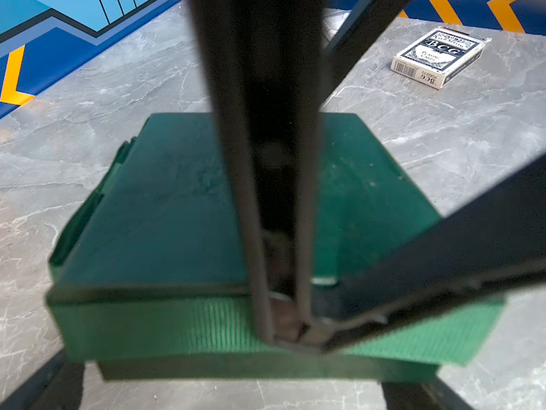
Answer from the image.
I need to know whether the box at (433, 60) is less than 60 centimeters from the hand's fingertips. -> Yes
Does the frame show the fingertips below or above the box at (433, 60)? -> Below
